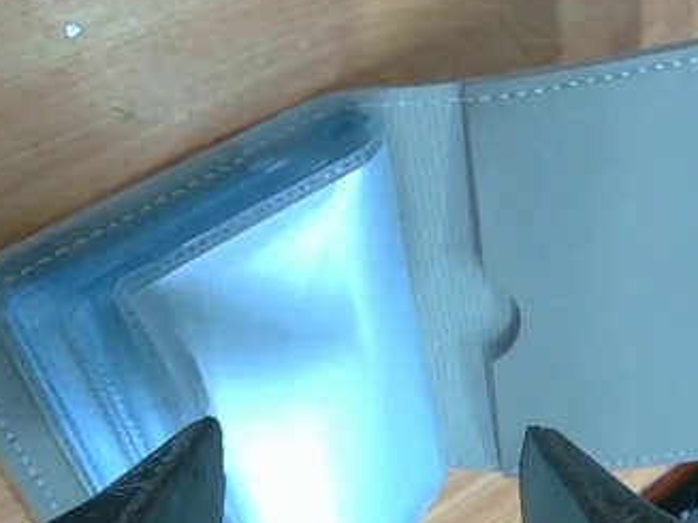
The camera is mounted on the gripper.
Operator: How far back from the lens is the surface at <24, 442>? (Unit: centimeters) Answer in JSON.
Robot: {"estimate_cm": 15.7}
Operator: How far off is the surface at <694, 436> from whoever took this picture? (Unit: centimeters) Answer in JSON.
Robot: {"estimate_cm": 20.6}
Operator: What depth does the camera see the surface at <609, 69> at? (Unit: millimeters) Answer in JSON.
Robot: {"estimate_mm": 165}
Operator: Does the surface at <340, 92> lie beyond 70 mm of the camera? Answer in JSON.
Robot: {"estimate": true}
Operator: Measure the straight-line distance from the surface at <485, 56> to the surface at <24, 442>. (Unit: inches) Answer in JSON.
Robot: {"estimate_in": 4.5}
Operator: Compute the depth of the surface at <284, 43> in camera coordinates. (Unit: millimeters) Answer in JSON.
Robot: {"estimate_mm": 160}
